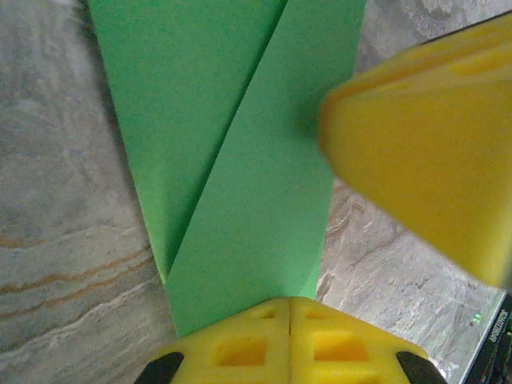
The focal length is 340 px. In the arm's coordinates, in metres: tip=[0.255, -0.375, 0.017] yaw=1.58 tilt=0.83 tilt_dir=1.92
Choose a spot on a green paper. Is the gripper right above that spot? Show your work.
Green paper: at (249, 249)
Going straight down, the gripper lands at: (278, 312)
Error right in the image ≈ -0.014 m
Error up in the image ≈ 0.024 m
Image right, in the arm's axes = (cos(yaw), sin(yaw)) = (cos(1.58), sin(1.58)) = (-0.009, 1.000)
Image up, in the arm's axes = (-sin(yaw), cos(yaw)) = (-1.000, -0.009)
Move = error right * image right + error up * image up = -0.014 * (-0.009, 1.000) + 0.024 * (-1.000, -0.009) = (-0.024, -0.014) m
Target = tip + move = (0.255, -0.375) + (-0.024, -0.014) = (0.231, -0.389) m
Distance to move = sqrt((-0.024)^2 + (-0.014)^2) = 0.028 m
Lined up (within 0.02 m)? 0.028 >= 0.02, so no
